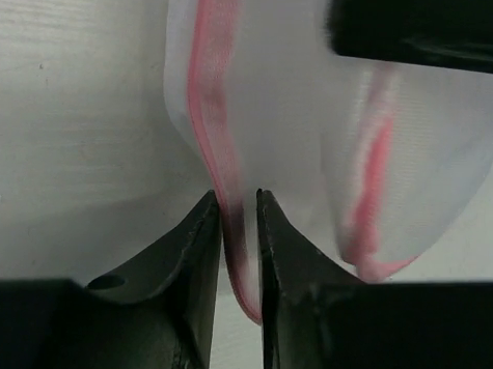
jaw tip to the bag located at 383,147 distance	10.8 cm
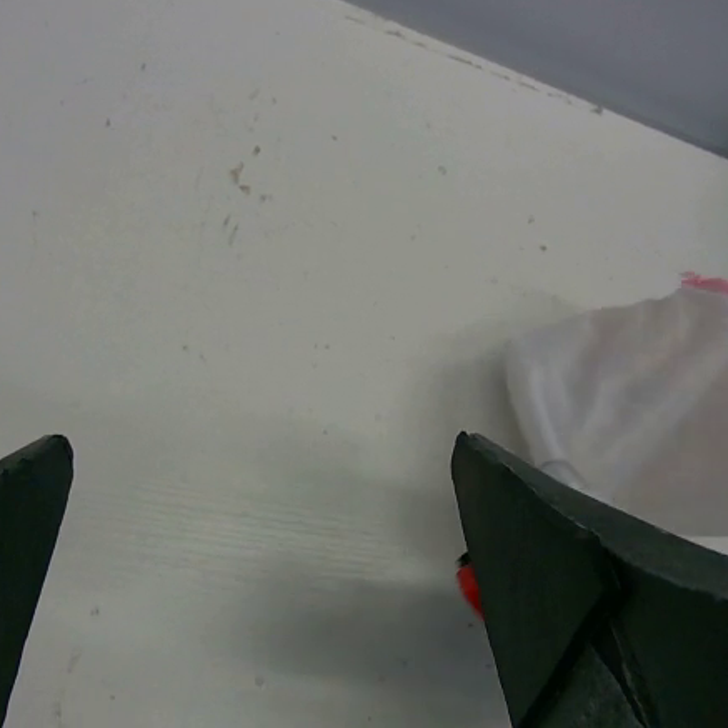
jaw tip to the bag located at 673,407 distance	32.9 cm
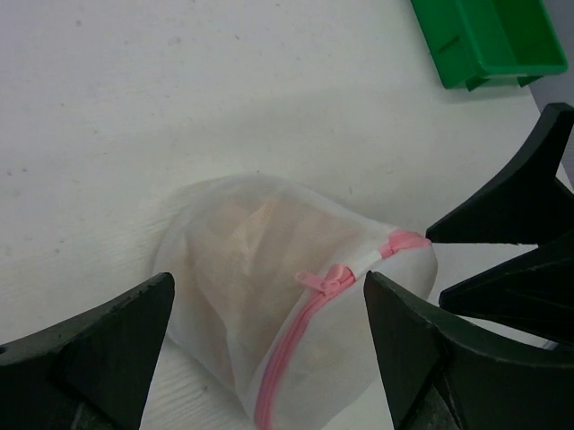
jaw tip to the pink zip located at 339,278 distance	5.3 cm
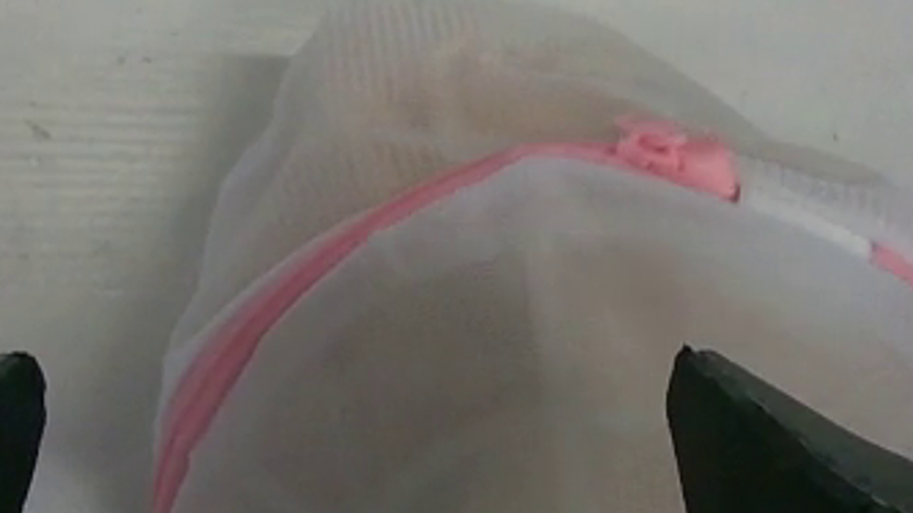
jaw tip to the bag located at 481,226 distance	3.8 cm
